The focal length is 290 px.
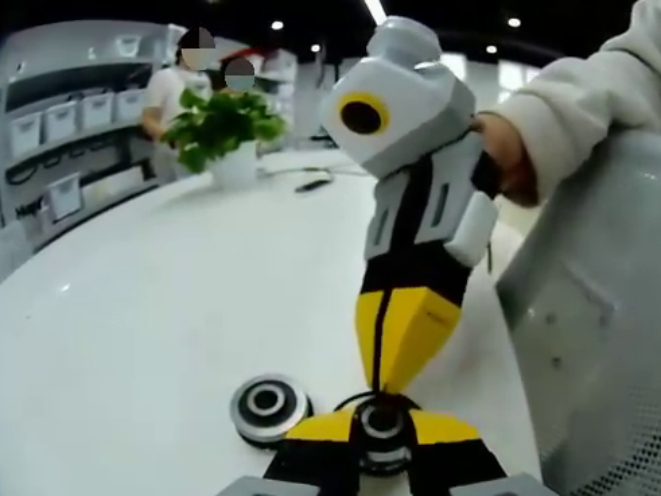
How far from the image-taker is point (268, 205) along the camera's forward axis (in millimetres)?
550

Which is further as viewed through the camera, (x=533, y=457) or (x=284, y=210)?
(x=284, y=210)

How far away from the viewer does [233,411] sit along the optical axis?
0.123m

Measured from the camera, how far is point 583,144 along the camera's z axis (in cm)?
15.2

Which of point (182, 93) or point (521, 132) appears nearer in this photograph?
point (521, 132)

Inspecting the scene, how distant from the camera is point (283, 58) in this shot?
142.97 inches

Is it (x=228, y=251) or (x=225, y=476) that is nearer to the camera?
(x=225, y=476)

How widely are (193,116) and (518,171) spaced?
782 millimetres

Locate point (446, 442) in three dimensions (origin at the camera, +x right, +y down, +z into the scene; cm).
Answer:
(3.3, 5.9, 6.7)

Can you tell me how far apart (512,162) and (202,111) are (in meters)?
0.772

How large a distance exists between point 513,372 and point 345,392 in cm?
11.1

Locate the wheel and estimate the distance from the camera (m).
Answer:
(381, 421), 0.113 m

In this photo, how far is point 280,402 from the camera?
125mm

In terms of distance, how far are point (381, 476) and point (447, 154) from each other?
165mm

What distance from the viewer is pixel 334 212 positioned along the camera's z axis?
18.66 inches

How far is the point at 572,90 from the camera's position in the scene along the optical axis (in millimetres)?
148

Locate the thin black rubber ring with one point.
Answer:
(350,399)

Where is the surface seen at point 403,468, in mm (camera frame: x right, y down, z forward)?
(29, 98, 97)

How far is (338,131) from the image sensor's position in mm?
155
